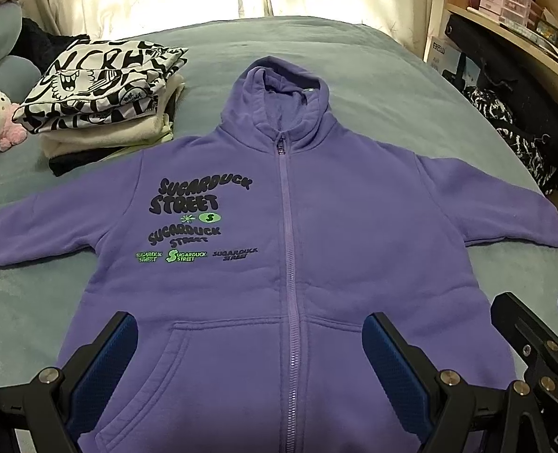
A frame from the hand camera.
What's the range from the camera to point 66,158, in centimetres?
roughly 44.2 cm
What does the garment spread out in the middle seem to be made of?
Soft fleecy fabric
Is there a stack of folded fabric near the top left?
Yes, there is.
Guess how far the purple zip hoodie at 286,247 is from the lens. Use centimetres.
roughly 33.7 cm
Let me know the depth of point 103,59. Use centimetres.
roughly 45.1 cm
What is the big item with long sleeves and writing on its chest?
It is a purple zip-up hoodie.
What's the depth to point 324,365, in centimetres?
roughly 24.0 cm
